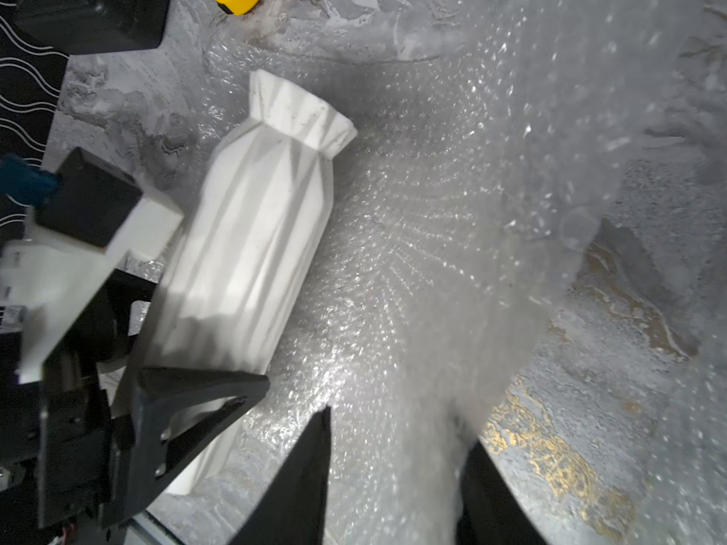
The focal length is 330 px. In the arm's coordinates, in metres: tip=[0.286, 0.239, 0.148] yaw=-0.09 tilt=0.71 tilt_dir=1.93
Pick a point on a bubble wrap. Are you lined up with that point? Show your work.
Bubble wrap: pixel (480, 169)
Going straight down, the gripper lands at: (467, 361)
Offset right in the picture ≈ 0.014 m
Offset up in the picture ≈ 0.125 m
Picture right, in the arm's axes = (cos(yaw), sin(yaw)) = (cos(-0.09), sin(-0.09)) = (0.996, -0.090)
Picture up, in the arm's axes = (-sin(yaw), cos(yaw)) = (0.090, 0.996)
Move = offset right × picture right + offset up × picture up = 0.014 × (0.996, -0.090) + 0.125 × (0.090, 0.996) = (0.025, 0.123) m
Goal = tip + move = (0.286, 0.239) + (0.025, 0.123) = (0.311, 0.362) m
Length of the move = √(0.025² + 0.123²) = 0.126 m
Lined up (within 0.02 m)? 0.126 ≥ 0.02, so no
